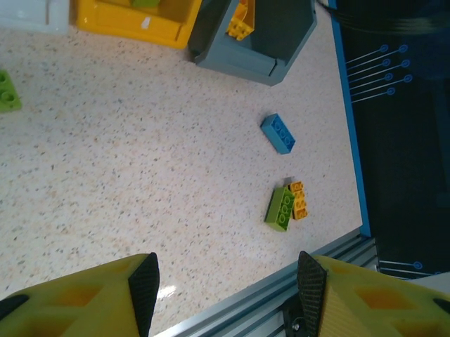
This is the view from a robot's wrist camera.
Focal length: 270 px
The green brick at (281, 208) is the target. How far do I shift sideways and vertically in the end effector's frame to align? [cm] right 8, then down 18
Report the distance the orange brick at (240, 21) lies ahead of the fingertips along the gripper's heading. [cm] 38
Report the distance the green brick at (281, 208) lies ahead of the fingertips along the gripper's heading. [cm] 29
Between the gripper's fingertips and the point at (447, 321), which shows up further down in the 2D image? the point at (447, 321)
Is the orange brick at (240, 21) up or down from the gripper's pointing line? up
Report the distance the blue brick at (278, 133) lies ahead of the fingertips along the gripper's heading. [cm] 36
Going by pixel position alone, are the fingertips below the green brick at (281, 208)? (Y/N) Y
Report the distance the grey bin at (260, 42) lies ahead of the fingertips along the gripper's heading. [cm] 42
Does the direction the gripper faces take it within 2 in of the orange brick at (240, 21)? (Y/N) N
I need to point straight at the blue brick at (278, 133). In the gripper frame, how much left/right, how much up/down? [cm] right 8, then down 8
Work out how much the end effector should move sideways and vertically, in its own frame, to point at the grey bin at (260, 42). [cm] right 5, then up 5
